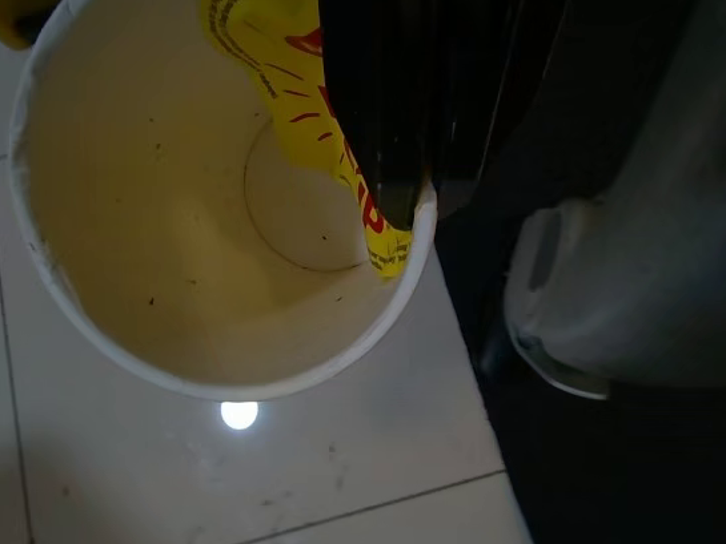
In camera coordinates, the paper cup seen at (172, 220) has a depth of 15 cm.
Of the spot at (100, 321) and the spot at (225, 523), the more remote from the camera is the spot at (225, 523).
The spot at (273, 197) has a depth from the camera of 18 cm.
